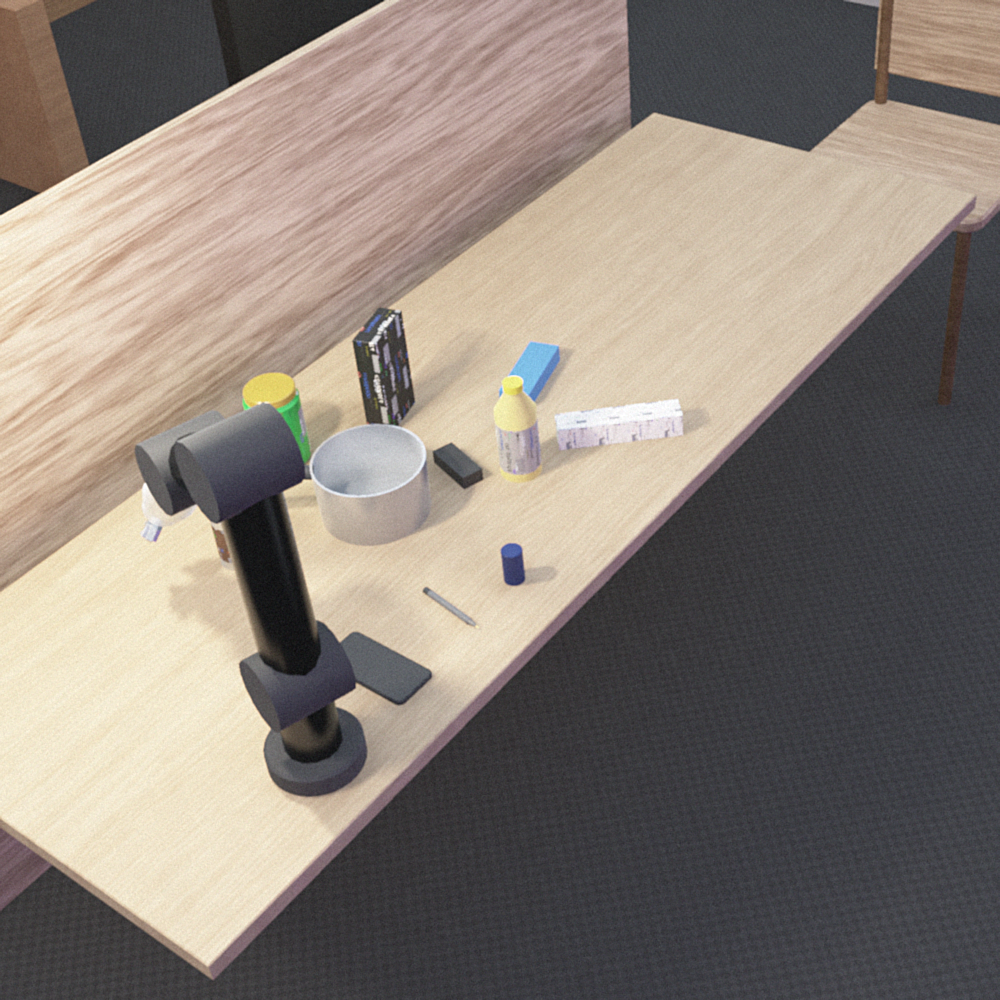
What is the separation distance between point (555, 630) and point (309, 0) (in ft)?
6.060

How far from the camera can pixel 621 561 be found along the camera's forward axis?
222.6cm

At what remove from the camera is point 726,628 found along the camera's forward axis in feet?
9.677

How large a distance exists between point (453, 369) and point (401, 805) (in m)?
0.756

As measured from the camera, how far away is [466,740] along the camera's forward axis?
9.157 ft

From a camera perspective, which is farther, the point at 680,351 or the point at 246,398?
the point at 680,351

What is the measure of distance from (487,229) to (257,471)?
1498mm

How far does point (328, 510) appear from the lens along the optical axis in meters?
2.256

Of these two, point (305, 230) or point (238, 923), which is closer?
point (238, 923)

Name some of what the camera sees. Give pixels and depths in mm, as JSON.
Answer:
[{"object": "box", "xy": [619, 424], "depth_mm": 2380}, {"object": "pen", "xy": [449, 607], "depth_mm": 2142}]

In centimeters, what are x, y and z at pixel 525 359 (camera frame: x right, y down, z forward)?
(4.2, -22.9, 254.7)

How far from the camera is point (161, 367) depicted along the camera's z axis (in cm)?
245.8

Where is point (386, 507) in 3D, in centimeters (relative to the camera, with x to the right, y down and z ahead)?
(-16.2, 1.1, 222.6)

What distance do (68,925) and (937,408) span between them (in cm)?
207.2

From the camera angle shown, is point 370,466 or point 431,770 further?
point 431,770

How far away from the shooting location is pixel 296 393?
237.1cm

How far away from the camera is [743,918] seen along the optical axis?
2.458 metres

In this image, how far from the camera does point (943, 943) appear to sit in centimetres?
239.3
